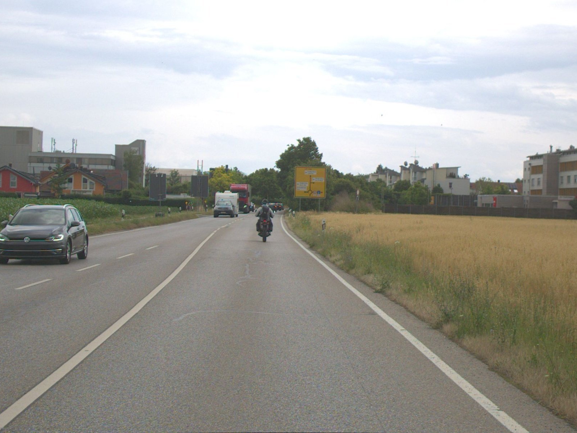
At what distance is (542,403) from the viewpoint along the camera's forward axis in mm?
10085

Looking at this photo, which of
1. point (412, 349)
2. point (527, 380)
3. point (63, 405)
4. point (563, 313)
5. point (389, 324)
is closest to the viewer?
point (63, 405)

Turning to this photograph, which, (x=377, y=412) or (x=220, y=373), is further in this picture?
(x=220, y=373)

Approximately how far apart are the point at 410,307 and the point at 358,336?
4.88 meters

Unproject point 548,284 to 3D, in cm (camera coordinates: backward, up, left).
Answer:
(-1773, -96, -372)

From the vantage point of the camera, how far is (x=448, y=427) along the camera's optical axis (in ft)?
29.2

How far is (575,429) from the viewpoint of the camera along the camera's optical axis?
8923 mm

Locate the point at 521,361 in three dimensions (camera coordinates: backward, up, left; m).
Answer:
(-12.22, -1.42, -2.30)

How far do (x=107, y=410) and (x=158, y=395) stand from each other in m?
0.94

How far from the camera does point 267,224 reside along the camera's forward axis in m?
50.8

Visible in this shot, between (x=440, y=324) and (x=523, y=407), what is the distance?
21.8 feet

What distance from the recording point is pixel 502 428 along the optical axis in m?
8.95

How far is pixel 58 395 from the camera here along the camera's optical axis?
1000 centimetres

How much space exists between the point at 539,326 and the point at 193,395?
554 centimetres

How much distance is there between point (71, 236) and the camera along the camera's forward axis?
3061 cm

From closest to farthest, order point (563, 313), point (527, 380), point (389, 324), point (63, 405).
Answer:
point (63, 405), point (527, 380), point (563, 313), point (389, 324)

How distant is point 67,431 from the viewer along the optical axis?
8.43 meters

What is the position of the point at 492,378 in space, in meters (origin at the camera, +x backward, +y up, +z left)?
(-11.64, -1.51, -1.92)

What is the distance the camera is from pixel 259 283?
25.1 meters

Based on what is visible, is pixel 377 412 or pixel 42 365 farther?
pixel 42 365

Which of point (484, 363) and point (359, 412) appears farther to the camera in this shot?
point (484, 363)

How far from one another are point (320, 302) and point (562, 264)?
401 cm

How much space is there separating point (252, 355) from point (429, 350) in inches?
84.6
